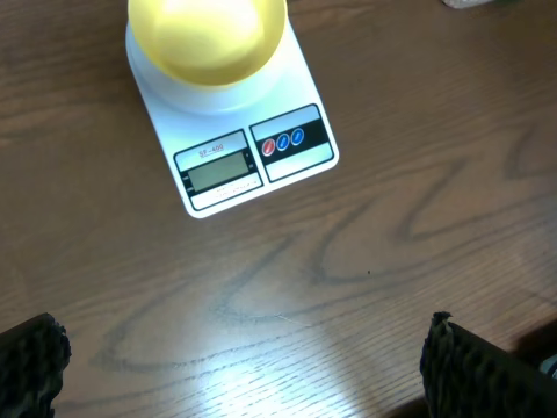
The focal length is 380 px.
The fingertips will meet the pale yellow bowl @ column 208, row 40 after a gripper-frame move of 1.4 inches left, 2.4 inches up and 11.1 inches forward.
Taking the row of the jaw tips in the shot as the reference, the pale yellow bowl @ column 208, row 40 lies above it.
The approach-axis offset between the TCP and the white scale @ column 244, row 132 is 10.5 inches.
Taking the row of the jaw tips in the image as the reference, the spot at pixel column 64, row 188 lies above it.
